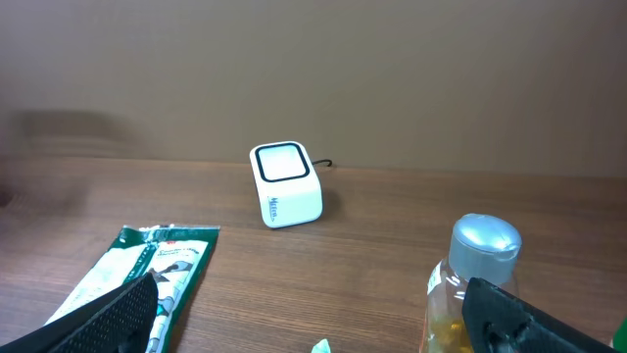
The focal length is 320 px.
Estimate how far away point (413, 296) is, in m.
0.326
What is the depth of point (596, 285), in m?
0.325
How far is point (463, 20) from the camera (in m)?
0.489
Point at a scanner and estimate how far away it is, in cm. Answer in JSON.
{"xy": [285, 184], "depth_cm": 44.2}
